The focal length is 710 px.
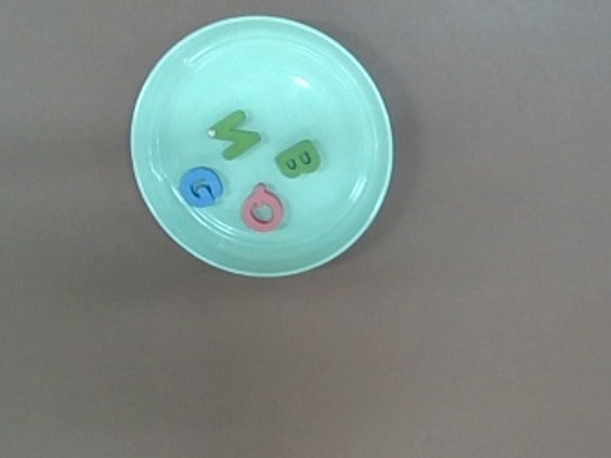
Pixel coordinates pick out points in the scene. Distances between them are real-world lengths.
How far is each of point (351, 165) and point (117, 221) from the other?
19.7 centimetres

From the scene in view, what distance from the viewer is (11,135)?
1.926ft

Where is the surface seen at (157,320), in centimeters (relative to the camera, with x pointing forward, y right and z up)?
(61.3, -12.3, -7.7)

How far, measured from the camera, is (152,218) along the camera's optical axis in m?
0.591

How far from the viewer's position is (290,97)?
1.805ft

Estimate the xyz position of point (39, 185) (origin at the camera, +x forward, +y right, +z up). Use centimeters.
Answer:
(59.5, -21.4, 3.6)

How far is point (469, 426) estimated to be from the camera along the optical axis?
605mm

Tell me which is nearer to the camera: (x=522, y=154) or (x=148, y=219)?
(x=522, y=154)

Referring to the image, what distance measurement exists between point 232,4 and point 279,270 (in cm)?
20.7

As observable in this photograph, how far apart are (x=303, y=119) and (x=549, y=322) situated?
26.3 cm

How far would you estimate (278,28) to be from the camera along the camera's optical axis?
0.522 meters

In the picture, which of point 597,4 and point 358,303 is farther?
point 358,303

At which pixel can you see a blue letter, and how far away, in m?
[207,188], 0.568 m

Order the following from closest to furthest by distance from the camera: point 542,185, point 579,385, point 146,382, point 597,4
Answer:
1. point 597,4
2. point 542,185
3. point 579,385
4. point 146,382

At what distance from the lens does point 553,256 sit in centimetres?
55.9

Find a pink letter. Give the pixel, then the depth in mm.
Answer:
(265, 208), 572 mm

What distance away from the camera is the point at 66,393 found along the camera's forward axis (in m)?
0.641

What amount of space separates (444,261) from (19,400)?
0.392 m

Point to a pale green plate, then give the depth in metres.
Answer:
(349,114), 0.547 metres

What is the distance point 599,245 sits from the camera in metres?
0.552
